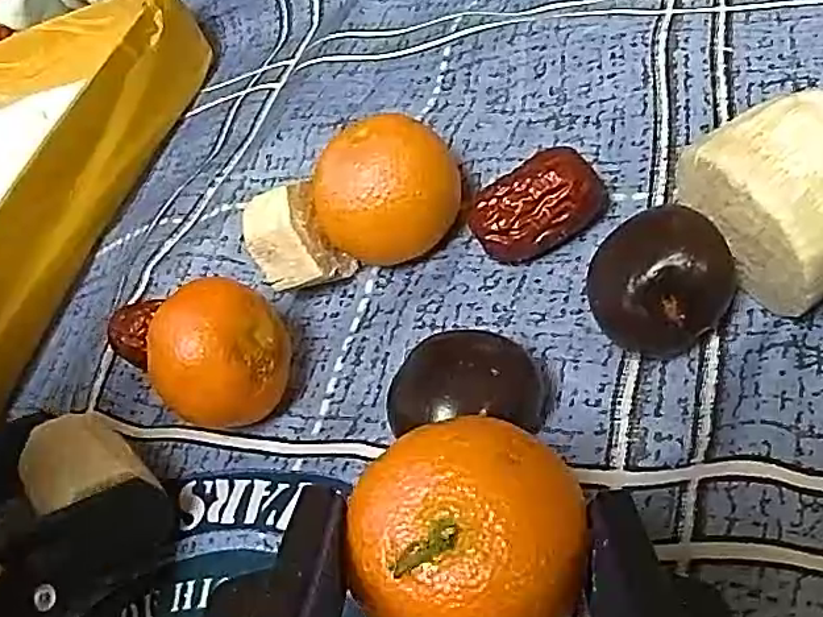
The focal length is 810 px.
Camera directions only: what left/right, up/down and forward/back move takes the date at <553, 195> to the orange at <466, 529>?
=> 19 mm to the left, 51 mm down, 71 mm back
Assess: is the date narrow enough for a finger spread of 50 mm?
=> yes
